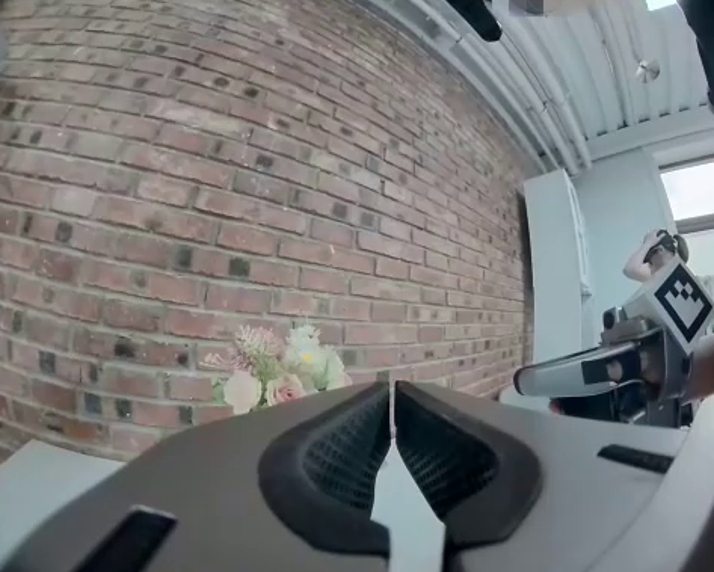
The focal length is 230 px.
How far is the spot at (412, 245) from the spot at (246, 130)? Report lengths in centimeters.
~54 cm

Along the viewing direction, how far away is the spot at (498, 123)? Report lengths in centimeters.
~122 cm

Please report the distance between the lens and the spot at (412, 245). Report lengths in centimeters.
~68 cm

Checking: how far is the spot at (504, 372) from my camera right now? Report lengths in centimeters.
~95 cm

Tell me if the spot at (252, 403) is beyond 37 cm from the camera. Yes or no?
No

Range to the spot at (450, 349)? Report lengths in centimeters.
~74 cm

